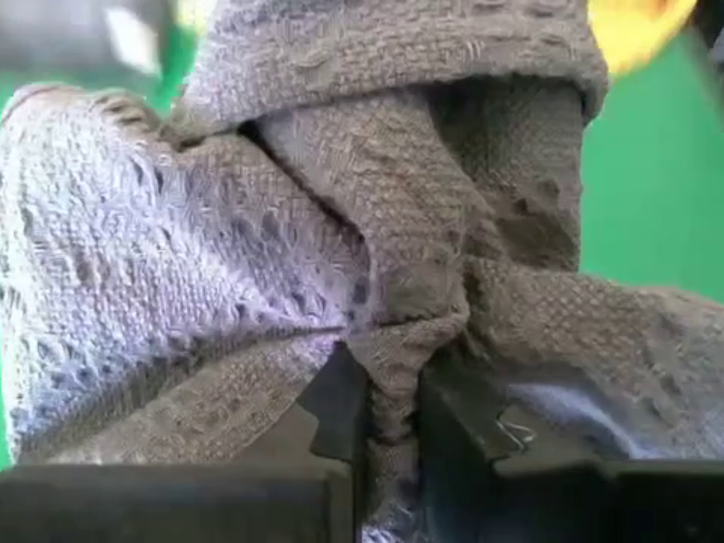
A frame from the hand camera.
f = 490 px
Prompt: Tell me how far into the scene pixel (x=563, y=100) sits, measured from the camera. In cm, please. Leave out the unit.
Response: 12.1

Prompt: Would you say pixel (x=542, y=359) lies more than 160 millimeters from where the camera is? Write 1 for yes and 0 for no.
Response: 0

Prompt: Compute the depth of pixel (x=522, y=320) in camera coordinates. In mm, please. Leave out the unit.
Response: 100

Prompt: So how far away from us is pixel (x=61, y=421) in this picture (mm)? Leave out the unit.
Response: 129

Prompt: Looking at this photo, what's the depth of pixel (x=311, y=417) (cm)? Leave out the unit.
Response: 7.0

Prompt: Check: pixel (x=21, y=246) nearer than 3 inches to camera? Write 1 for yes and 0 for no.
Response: 0

